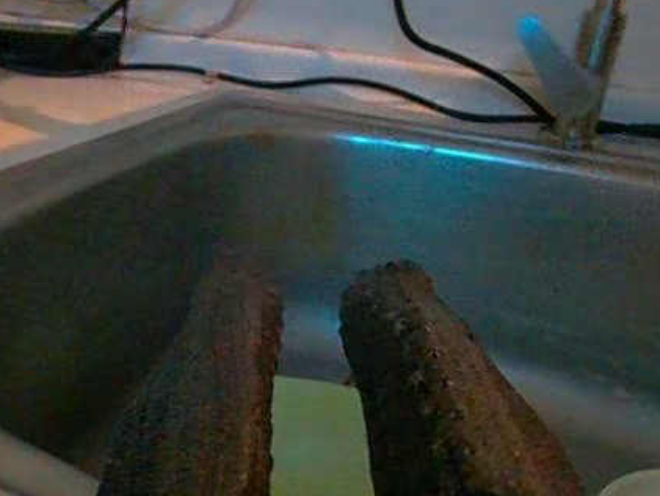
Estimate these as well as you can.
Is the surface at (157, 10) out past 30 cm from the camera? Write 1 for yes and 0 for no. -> 1
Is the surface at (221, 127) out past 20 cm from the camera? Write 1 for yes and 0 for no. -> 1
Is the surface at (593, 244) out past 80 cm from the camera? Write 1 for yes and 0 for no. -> 0
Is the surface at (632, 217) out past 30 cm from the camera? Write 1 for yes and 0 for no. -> 1
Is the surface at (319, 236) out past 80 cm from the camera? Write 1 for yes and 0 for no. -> 0
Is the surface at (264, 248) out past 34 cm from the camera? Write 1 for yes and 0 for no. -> 1
